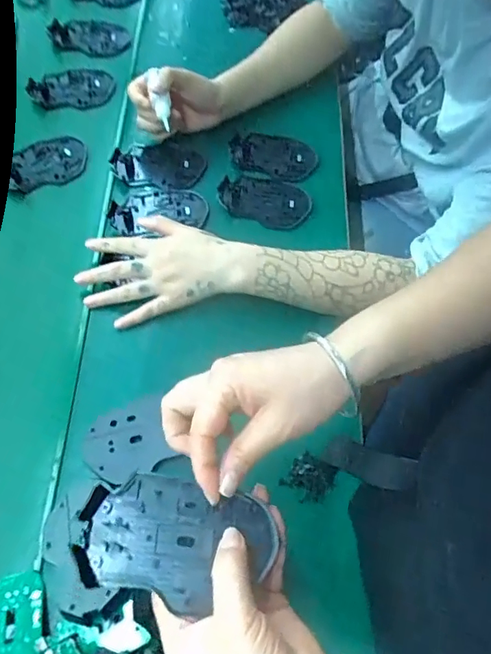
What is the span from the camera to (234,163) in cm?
65.7

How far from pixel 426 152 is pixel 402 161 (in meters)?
0.102

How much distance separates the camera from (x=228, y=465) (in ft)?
0.998

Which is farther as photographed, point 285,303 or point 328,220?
point 328,220

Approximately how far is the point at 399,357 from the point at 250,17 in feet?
2.302

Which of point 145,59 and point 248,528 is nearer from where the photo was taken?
point 248,528

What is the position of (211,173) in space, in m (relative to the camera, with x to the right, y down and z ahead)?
(-0.044, -0.200, 0.642)

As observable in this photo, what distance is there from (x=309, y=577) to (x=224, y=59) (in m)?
0.706

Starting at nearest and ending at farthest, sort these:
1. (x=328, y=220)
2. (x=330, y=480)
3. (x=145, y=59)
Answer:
(x=330, y=480), (x=328, y=220), (x=145, y=59)

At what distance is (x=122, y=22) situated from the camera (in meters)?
0.767

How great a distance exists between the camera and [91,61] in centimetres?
72.6

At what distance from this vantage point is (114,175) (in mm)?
626

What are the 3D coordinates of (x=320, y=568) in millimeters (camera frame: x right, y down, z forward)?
(69, 222, 455)

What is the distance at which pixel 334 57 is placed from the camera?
0.744 meters

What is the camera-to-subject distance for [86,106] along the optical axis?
0.686 metres

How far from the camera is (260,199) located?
636 millimetres

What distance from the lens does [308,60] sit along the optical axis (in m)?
0.744

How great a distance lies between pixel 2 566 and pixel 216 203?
0.577 m

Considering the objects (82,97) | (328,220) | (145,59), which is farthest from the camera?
(145,59)

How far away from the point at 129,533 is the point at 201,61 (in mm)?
704

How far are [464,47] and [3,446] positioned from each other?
2.494 ft

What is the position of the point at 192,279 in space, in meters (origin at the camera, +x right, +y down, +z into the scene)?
(-0.058, -0.052, 0.537)

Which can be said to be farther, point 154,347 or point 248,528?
point 154,347
